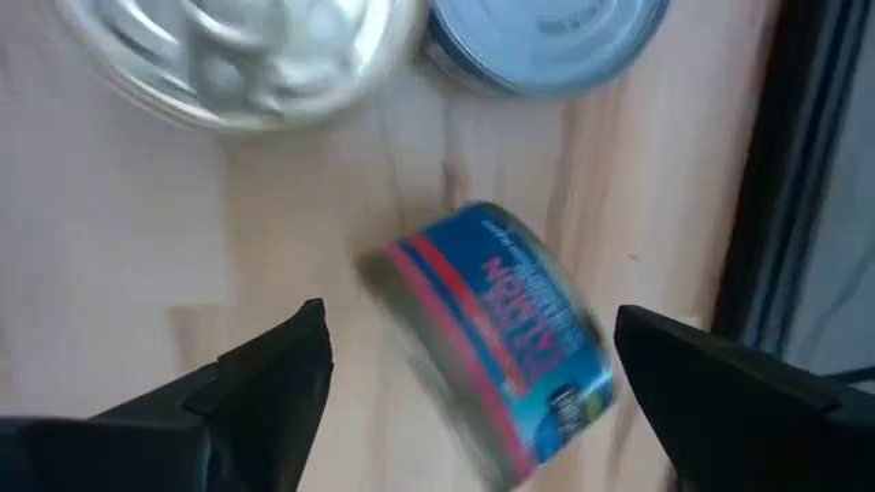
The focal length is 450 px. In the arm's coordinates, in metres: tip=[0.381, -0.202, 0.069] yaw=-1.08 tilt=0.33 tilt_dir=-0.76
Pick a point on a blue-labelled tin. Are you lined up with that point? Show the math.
Blue-labelled tin: at (469, 282)
Where the gripper would land: (487, 323)
Offset right in the picture ≈ -0.002 m
Offset up in the picture ≈ 0.008 m
Picture right, in the arm's axes = (cos(yaw), sin(yaw)) = (cos(-1.08), sin(-1.08)) = (0.471, -0.882)
Picture up, in the arm's axes = (-sin(yaw), cos(yaw)) = (0.882, 0.471)
Move = offset right * picture right + offset up * picture up = -0.002 * (0.471, -0.882) + 0.008 * (0.882, 0.471) = (0.006, 0.006) m
New position = tip + move = (0.381, -0.202) + (0.006, 0.006) = (0.387, -0.196) m
Length of the move = sqrt(0.006^2 + 0.006^2) = 0.008 m
Lined up (within 0.02 m)? 0.008 < 0.02, so yes
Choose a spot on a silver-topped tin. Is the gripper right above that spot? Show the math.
Silver-topped tin: at (238, 66)
Where the gripper would land: (487, 323)
Offset right in the picture ≈ -0.053 m
Offset up in the picture ≈ 0.060 m
Picture right, in the arm's axes = (cos(yaw), sin(yaw)) = (cos(-1.08), sin(-1.08)) = (0.471, -0.882)
Picture up, in the arm's axes = (-sin(yaw), cos(yaw)) = (0.882, 0.471)
Move = offset right * picture right + offset up * picture up = -0.053 * (0.471, -0.882) + 0.060 * (0.882, 0.471) = (0.028, 0.075) m
New position = tip + move = (0.381, -0.202) + (0.028, 0.075) = (0.409, -0.127) m
Length of the move = sqrt(0.028^2 + 0.075^2) = 0.080 m
Lined up (within 0.02 m)? 0.080 >= 0.02, so no
